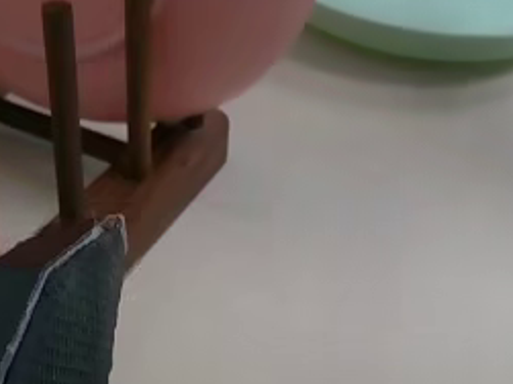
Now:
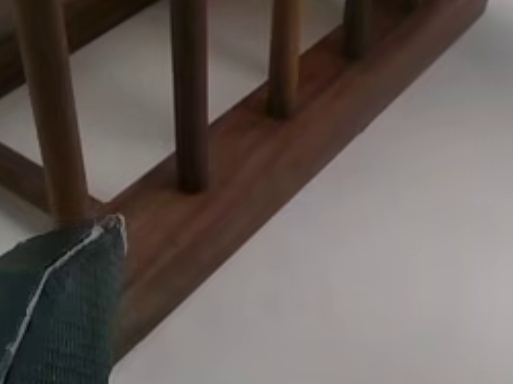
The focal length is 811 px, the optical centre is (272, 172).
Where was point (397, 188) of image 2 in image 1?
[120, 375]
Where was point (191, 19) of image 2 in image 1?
out of view
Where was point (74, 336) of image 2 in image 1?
on the gripper
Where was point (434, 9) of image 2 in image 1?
[162, 175]
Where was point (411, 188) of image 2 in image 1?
[135, 373]
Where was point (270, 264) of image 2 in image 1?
out of view
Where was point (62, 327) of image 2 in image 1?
on the gripper
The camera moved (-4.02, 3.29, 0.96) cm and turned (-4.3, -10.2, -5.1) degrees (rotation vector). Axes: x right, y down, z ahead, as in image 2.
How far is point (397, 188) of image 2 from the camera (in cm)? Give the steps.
Match in image 1: (120, 375)
Lens distortion: small
Without the rotation = (120, 375) rotated by (4.3, 10.2, 5.1) degrees = (253, 301)
Disparity in x = 253 − 397 = -144 px
Pixels from centre = 253 − 272 = -19 px
Depth = (focal length × move right − pixels from centre × move ahead) / disparity = (811 × (-4.02) − (-19) × 0.96) / (-144) = (-3260.22 − (-18.24)) / (-144) = -3241.98 / (-144) = 22.5 cm
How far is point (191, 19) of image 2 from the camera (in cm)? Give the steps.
Match in image 1: out of view, so can't triangulate
Depth ≈ 16.9 cm
